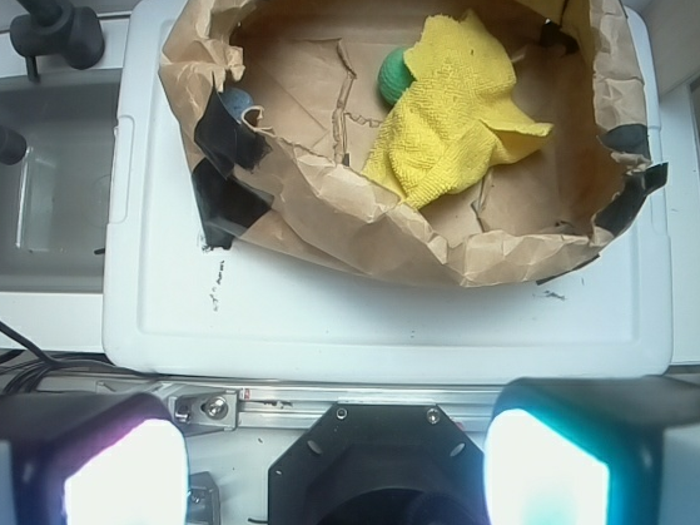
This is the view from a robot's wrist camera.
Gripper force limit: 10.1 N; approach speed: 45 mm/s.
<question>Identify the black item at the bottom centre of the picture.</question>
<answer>It is a black angular plate or mount bolted on near a metal rail.</answer>
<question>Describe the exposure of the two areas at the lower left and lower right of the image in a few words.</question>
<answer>Overexposed, glowing white</answer>
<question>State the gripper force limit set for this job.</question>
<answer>10.1 N</answer>
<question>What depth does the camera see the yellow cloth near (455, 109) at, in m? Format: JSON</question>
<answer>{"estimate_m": 0.250}</answer>
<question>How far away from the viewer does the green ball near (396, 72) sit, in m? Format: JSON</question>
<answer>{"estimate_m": 0.277}</answer>
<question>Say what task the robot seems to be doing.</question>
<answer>It seems to be picking items out of, or placing them into, an open paper container.</answer>
